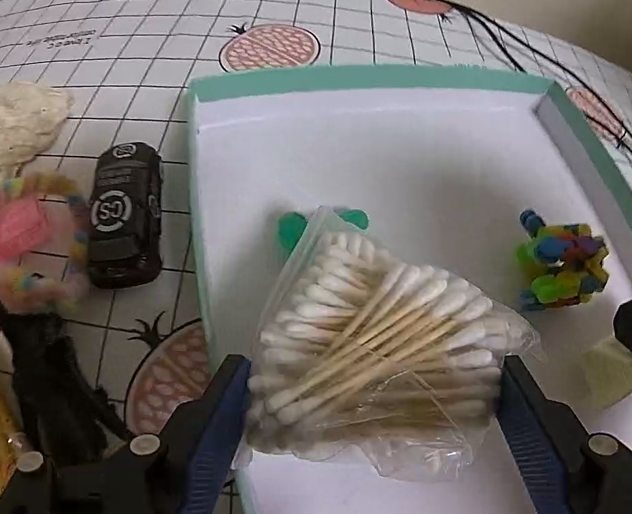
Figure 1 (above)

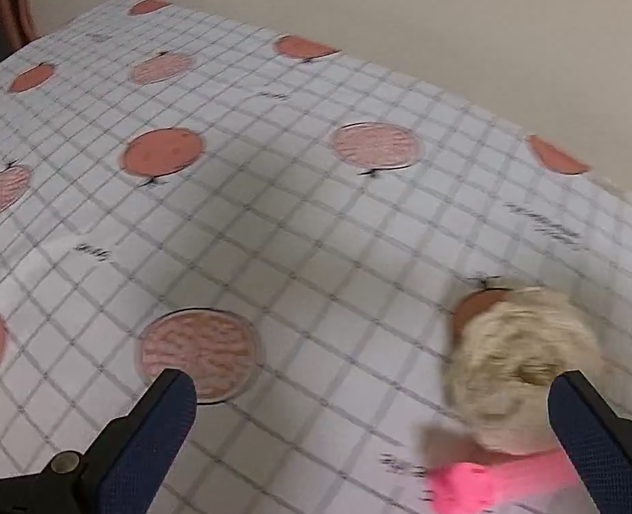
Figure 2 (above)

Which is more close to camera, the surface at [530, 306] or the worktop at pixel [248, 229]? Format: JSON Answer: {"value": "surface at [530, 306]"}
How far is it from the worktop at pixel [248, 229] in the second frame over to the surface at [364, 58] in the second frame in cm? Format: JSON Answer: {"value_cm": 26.5}
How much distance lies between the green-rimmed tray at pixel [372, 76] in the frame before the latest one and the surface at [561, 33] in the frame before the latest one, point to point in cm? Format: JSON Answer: {"value_cm": 31.5}
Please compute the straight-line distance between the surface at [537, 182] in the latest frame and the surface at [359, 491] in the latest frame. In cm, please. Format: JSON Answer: {"value_cm": 27.9}
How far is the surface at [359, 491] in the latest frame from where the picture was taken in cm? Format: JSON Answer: {"value_cm": 18.6}
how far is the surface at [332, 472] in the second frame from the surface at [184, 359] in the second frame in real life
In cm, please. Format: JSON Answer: {"value_cm": 10.2}
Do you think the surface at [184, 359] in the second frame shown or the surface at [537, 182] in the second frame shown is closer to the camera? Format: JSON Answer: {"value": "surface at [184, 359] in the second frame shown"}
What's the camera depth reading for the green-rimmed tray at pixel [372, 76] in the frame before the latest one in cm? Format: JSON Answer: {"value_cm": 20.9}
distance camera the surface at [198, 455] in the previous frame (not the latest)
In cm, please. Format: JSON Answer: {"value_cm": 7.7}
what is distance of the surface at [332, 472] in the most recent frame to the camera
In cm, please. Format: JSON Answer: {"value_cm": 19.2}
